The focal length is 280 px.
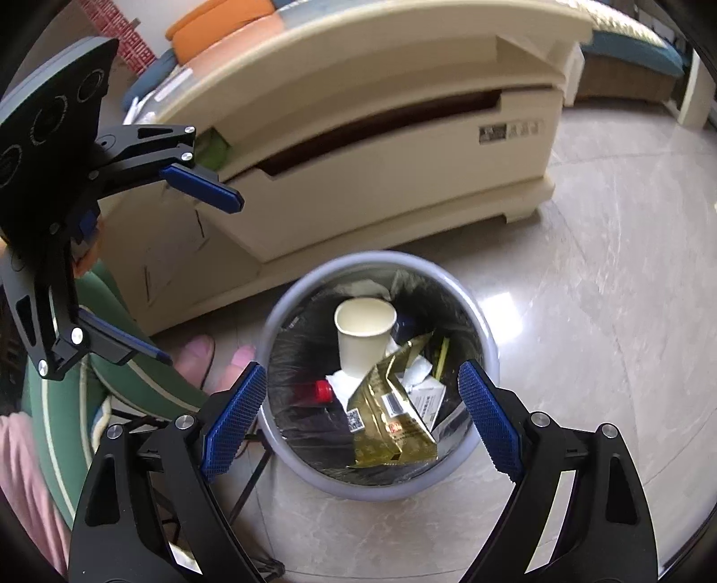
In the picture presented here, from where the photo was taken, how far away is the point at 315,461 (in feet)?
0.775

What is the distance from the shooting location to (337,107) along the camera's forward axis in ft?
0.887

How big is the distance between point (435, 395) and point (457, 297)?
0.527 feet

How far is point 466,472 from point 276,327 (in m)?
0.385

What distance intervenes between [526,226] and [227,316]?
70.7 cm

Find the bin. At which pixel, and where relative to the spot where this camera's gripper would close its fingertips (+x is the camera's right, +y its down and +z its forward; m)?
[381,258], offset (0.018, -0.069, 0.140)

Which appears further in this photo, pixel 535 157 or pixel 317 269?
pixel 535 157

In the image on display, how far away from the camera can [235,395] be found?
0.282ft

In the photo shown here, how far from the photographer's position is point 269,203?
1.198 ft

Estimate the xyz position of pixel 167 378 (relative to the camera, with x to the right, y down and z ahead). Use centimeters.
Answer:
(-28.3, 12.6, 31.2)

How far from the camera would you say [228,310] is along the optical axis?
0.615 m

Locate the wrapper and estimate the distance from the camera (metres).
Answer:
[390,426], 0.241 metres

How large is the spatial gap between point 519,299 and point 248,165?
48.7 cm

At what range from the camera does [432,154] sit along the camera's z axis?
1.104 feet

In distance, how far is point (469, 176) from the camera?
0.383m

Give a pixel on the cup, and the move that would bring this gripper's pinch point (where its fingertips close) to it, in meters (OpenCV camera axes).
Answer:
(363, 337), offset (0.001, 0.013, 0.171)

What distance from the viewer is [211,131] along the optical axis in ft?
0.936

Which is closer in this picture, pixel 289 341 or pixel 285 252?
pixel 289 341

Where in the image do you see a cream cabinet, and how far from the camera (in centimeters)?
(381, 157), 33.0 centimeters

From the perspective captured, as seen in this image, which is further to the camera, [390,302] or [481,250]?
[481,250]

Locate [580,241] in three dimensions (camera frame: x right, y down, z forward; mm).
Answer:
(462, -106, 437)
